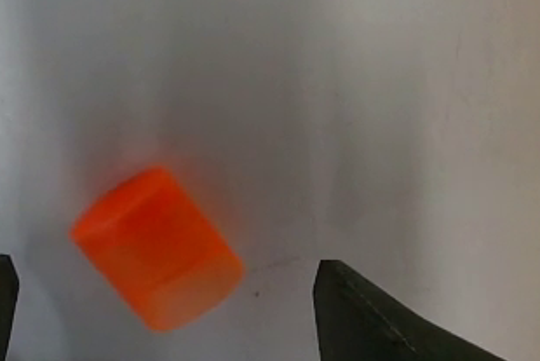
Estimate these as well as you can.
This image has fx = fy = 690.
- Set the gripper width for the small orange square near <157, 246>: how wide is it (centimetres)?
- ~3.6 cm
- distance from camera to the small orange square near <157, 246> (centimetres)?
- ~14.7 cm
